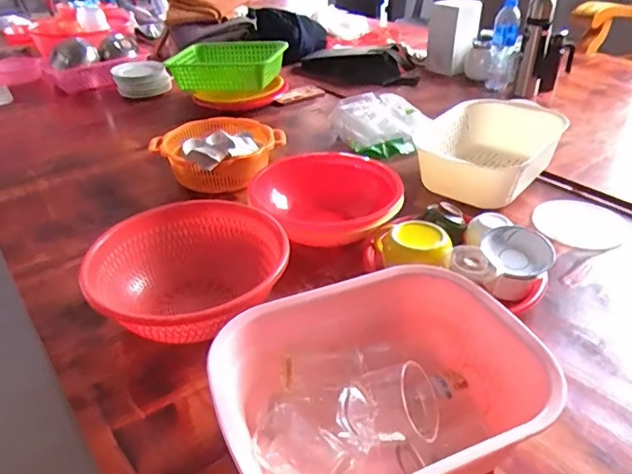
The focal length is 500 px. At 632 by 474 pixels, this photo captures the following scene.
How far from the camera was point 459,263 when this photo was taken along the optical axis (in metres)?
0.678

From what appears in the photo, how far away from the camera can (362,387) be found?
493 millimetres

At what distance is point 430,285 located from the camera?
57.9 cm

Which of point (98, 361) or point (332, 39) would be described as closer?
point (98, 361)

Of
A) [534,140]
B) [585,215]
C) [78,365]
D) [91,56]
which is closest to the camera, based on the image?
[78,365]

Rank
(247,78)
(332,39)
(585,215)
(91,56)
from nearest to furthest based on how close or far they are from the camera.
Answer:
1. (585,215)
2. (247,78)
3. (91,56)
4. (332,39)

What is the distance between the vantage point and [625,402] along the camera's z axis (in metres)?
0.559

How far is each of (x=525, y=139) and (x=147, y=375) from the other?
2.711ft

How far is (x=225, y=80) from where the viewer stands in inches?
52.82

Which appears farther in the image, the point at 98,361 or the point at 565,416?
the point at 98,361

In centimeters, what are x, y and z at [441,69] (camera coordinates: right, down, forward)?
(39.5, -52.6, 157.7)

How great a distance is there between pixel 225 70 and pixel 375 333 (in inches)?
38.50

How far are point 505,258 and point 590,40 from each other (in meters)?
2.171

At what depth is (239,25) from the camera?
1.721 metres

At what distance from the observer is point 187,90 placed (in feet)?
4.565

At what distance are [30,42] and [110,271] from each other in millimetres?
1873

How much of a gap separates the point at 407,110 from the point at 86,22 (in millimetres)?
1432

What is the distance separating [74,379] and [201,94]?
2.997 feet

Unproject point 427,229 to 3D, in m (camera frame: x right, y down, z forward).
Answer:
(0.157, -0.011, 0.709)

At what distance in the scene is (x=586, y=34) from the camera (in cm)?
236.6

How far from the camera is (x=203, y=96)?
134.7 cm

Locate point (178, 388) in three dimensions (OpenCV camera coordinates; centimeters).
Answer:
(-16.3, 18.0, 59.5)

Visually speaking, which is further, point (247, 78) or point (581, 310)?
point (247, 78)
